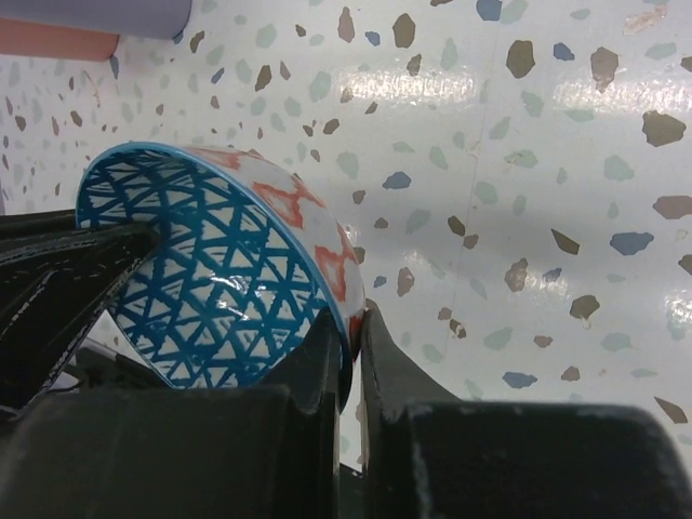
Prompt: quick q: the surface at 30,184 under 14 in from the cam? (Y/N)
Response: N.

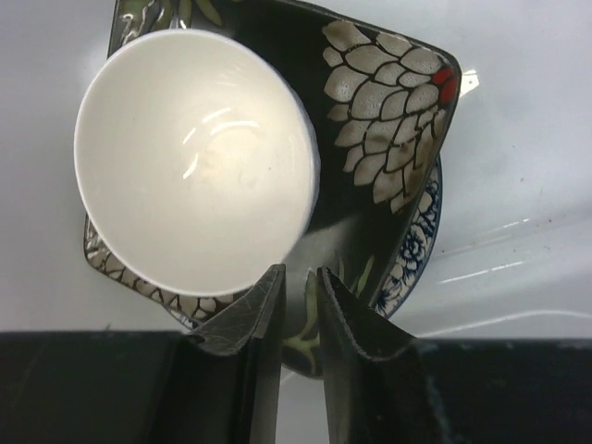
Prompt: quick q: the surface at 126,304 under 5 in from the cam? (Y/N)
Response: N.

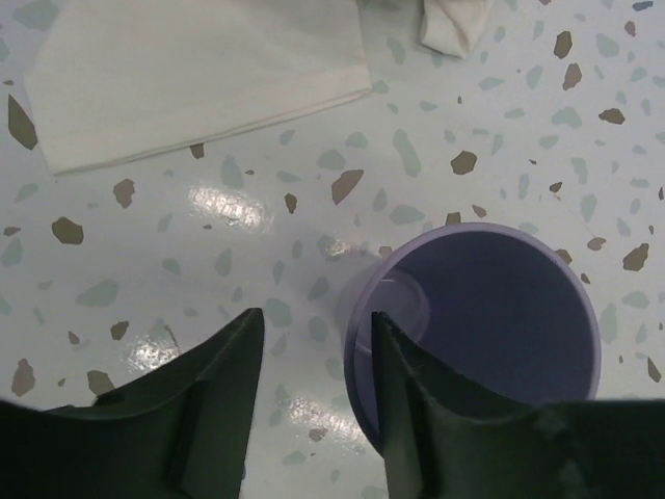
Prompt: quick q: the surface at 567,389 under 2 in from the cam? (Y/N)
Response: N.

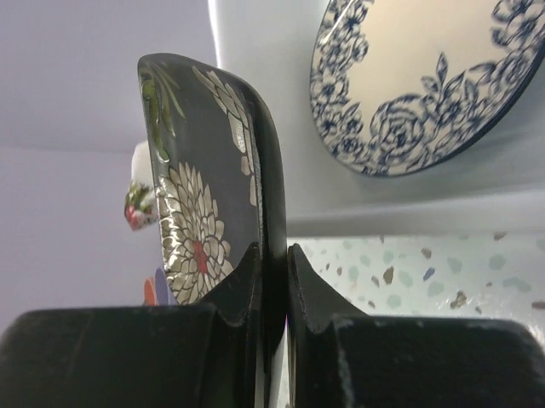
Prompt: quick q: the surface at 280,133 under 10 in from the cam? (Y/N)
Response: N.

